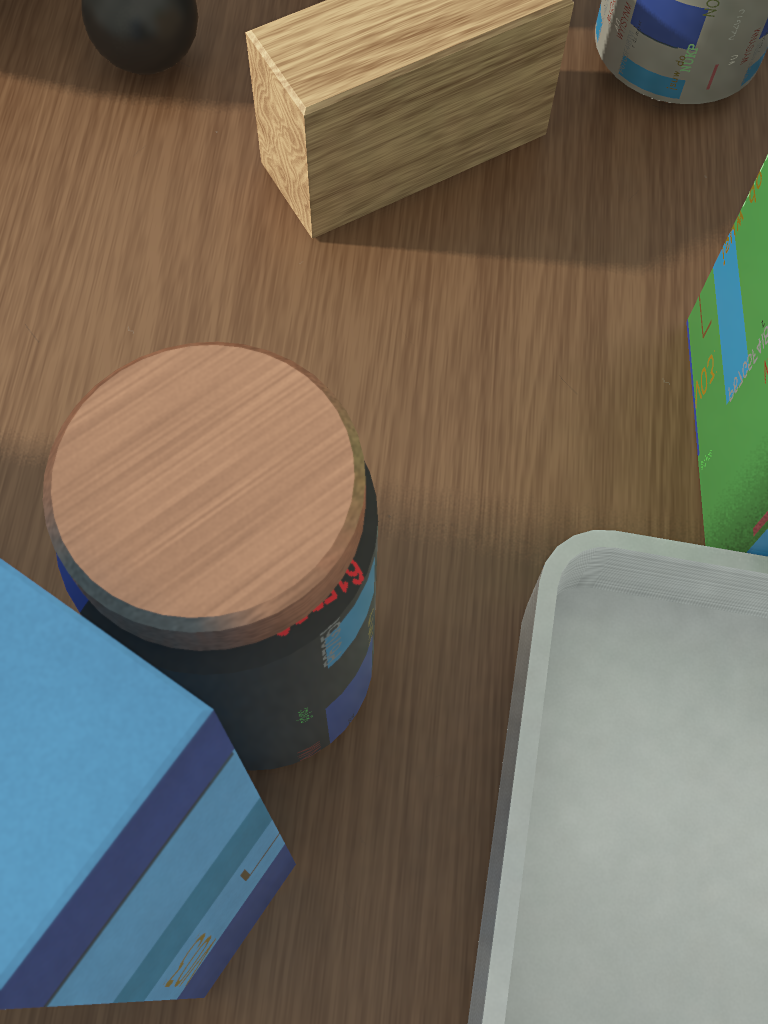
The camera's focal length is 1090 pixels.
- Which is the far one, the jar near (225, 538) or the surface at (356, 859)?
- the surface at (356, 859)
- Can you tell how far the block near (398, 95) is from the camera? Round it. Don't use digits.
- thirty-three centimetres
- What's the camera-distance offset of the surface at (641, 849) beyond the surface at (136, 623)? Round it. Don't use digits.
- ten centimetres
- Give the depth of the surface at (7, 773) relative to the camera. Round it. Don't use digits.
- twelve centimetres
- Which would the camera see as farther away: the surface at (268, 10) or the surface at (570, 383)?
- the surface at (268, 10)
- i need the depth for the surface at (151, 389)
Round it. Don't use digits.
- twenty centimetres
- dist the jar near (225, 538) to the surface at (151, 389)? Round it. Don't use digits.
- three centimetres
